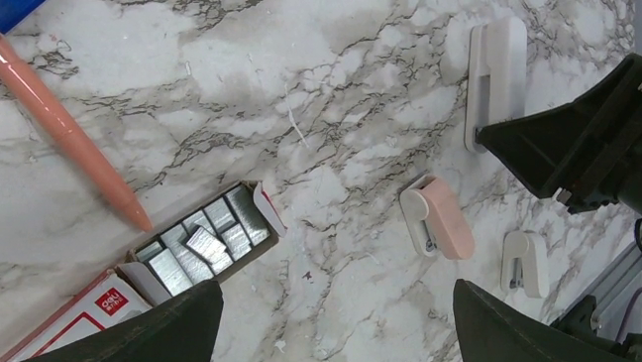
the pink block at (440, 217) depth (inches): 12.0
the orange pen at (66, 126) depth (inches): 7.0
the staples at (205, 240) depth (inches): 8.7
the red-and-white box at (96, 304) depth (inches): 7.4
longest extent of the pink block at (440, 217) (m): 0.065
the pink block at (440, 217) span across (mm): 42
